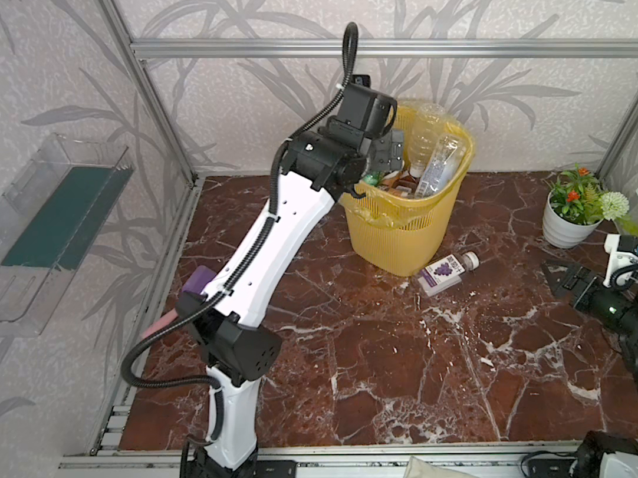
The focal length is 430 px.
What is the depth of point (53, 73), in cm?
76.4
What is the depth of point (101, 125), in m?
0.900
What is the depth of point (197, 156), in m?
1.219
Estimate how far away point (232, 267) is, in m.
0.496
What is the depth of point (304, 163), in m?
0.524
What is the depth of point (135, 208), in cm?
102.7
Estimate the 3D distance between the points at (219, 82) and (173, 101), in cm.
13.7
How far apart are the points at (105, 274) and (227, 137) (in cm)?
44.7
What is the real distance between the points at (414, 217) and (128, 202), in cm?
66.6
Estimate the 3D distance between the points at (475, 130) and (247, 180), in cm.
64.9
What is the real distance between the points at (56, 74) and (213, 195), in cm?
47.7
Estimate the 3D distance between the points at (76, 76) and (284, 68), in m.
0.409
